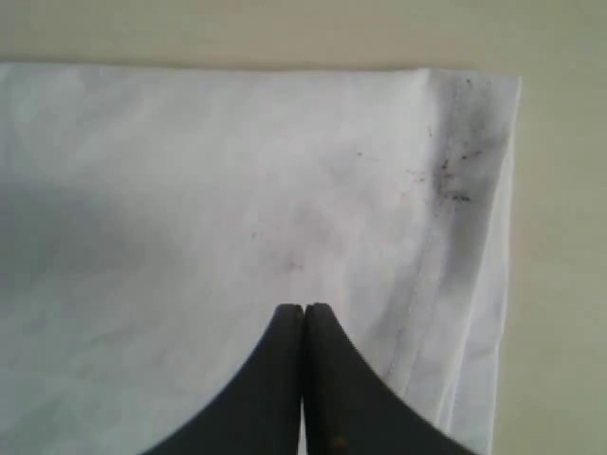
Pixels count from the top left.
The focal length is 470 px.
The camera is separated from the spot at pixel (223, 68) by 17.2 cm.
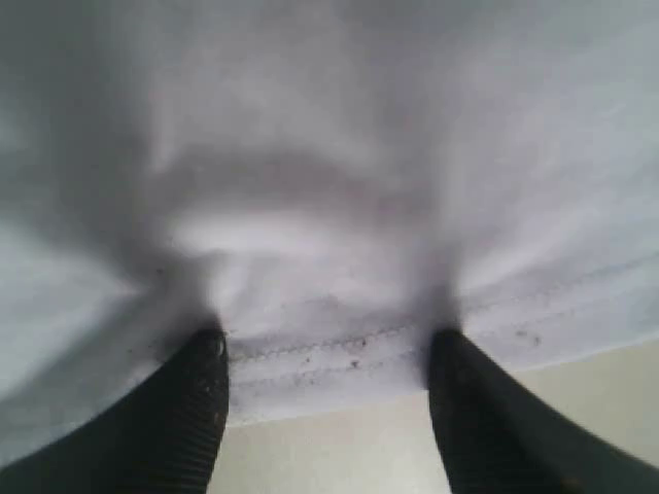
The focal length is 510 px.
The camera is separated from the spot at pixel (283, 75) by 9.8 cm.
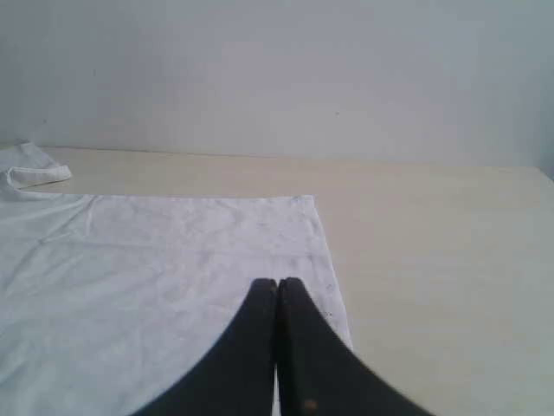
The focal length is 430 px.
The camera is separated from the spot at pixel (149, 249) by 46.9 cm.
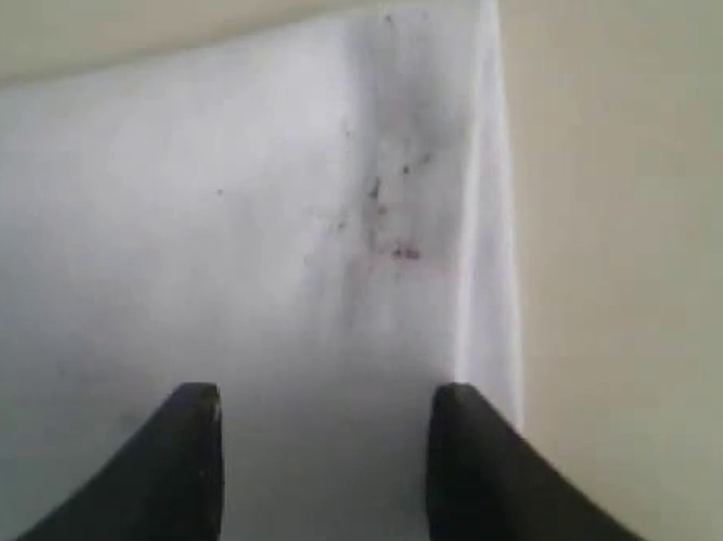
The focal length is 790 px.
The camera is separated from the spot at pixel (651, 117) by 12.4 cm.
